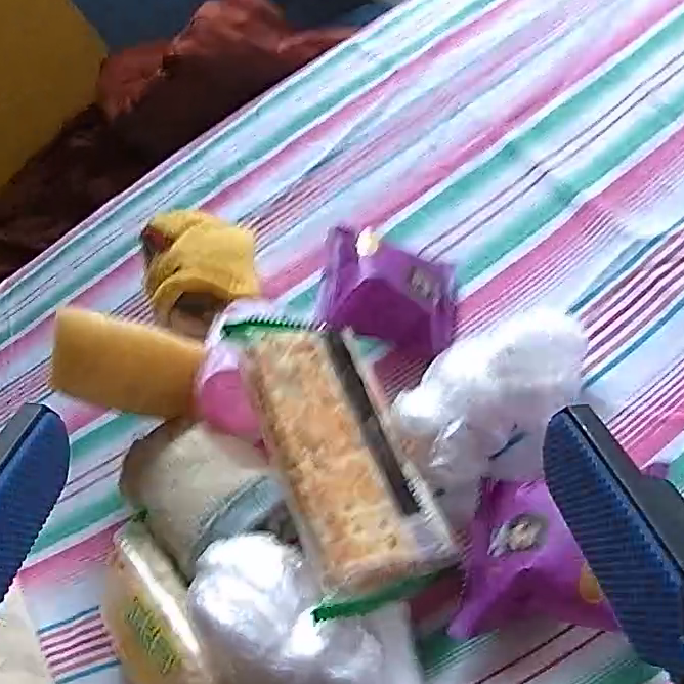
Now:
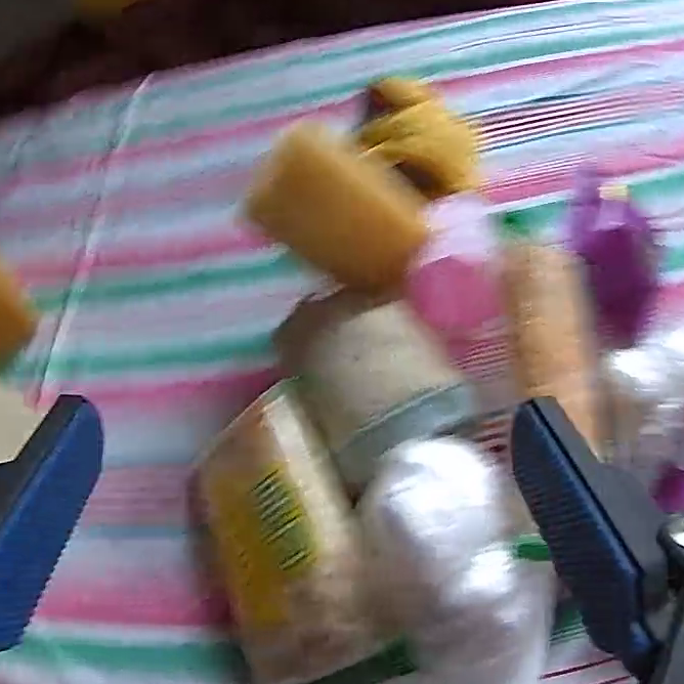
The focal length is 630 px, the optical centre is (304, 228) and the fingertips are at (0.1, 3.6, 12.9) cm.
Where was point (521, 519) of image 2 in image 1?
[319, 587]
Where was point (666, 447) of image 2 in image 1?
[473, 468]
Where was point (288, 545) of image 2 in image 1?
[160, 655]
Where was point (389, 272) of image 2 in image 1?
[183, 400]
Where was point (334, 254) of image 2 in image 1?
[132, 402]
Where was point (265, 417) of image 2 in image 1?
[124, 554]
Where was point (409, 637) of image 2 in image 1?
out of view
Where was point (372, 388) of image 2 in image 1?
[191, 506]
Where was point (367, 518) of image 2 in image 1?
[191, 619]
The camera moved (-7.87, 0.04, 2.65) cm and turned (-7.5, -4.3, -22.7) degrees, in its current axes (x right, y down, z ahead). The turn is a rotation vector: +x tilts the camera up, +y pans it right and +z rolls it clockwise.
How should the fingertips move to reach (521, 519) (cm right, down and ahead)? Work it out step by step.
Same point in image 1: (319, 587)
Lens distortion: too large to triangulate
Estimated depth ≈ 15.1 cm
Right of the camera ≈ 5.9 cm
Down from the camera ≈ 7.9 cm
From the fingertips = (right, down, depth) - fingertips = (5.9, 7.9, 15.1) - (0.1, 3.6, 12.9) = (5.8, 4.3, 2.2) cm
Between the fingers? no
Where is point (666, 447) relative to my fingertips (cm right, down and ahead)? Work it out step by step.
Same point in image 1: (473, 468)
Lens distortion: too large to triangulate
Estimated depth ≈ 17.5 cm
Right of the camera ≈ 12.0 cm
Down from the camera ≈ 7.3 cm
From the fingertips = (right, down, depth) - fingertips = (12.0, 7.3, 17.5) - (0.1, 3.6, 12.9) = (11.9, 3.7, 4.6) cm
Between the fingers? no
